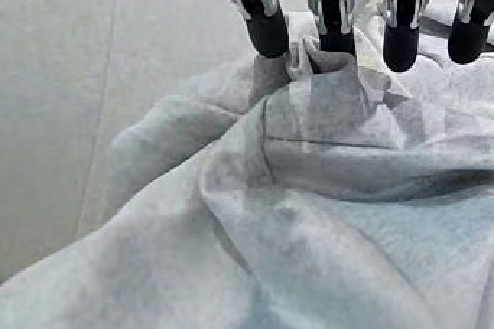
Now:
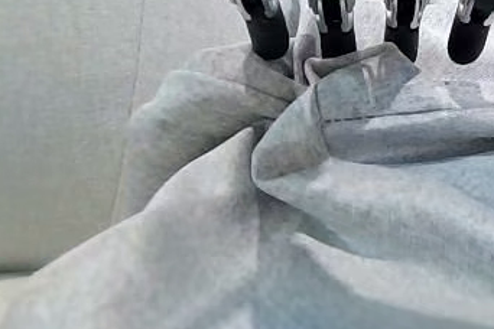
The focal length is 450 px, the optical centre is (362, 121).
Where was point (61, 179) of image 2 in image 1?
[24, 207]
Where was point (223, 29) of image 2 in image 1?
[188, 65]
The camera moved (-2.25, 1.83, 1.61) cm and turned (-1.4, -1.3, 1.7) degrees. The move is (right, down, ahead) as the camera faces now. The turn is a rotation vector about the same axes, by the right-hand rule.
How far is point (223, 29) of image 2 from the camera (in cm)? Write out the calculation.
In image 1: (188, 65)
Lens distortion: small
Corrected for the turn = (188, 65) rotated by (1.4, 1.3, -1.7) degrees = (197, 59)
Disparity in y = 59 - 29 = 30 px
Pixels from centre = 59 - 121 = -62 px
Depth = (focal length * move down - pixels from centre * move ahead) / disparity = (450 * 1.83 - (-62) * 1.61) / 30 = (823.5 - (-99.82)) / 30 = 923.32 / 30 = 30.8 cm
